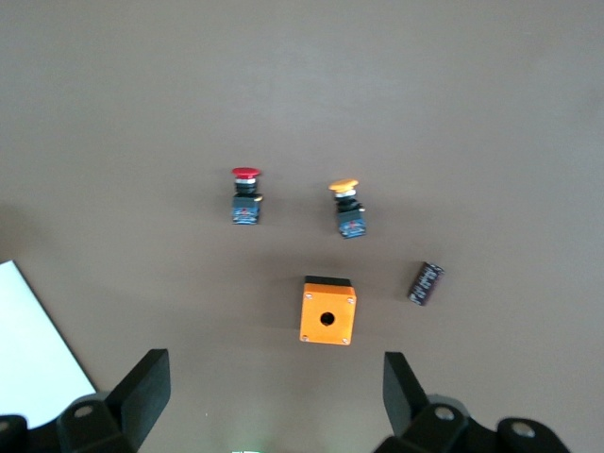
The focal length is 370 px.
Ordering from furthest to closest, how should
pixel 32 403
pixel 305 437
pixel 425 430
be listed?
pixel 305 437 > pixel 32 403 > pixel 425 430

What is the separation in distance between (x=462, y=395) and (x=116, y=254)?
616mm

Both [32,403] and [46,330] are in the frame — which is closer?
[32,403]

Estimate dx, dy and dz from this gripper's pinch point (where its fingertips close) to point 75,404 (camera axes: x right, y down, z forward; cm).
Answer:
(-6.7, 0.0, -4.1)

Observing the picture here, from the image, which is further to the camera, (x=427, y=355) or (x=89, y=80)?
(x=427, y=355)

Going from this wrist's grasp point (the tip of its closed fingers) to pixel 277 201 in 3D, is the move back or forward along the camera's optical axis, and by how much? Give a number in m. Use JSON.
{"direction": "forward", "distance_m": 0.377}

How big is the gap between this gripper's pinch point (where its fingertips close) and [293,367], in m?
0.48

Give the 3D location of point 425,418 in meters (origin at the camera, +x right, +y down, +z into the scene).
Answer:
(0.035, 0.054, 0.104)

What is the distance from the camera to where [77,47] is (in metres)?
0.49

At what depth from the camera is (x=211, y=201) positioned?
0.54m

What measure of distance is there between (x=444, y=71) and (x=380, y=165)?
15.0 centimetres

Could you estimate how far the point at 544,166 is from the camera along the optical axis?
1.708ft

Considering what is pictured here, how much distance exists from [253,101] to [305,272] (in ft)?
0.86

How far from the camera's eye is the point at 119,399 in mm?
114

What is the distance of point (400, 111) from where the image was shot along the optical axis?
1.661ft

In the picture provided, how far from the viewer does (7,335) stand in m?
0.54

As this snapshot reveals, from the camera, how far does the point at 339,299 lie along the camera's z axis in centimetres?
51.3

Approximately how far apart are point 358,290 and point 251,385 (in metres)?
0.25

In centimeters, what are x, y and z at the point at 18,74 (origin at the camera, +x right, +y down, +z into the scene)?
(-39.8, -21.4, 50.5)

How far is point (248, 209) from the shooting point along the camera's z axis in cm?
51.5

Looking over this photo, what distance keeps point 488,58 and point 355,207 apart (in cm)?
26.7

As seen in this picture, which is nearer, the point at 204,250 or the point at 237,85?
the point at 237,85

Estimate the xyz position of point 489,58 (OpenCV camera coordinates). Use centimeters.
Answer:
(24.9, -22.8, 48.7)

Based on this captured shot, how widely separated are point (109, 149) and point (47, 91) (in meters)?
0.11

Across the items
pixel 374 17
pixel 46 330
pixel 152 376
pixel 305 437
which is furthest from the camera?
pixel 305 437

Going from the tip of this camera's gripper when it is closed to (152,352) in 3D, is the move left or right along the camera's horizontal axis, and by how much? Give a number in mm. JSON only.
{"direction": "left", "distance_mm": 50}

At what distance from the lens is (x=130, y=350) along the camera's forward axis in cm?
60.9
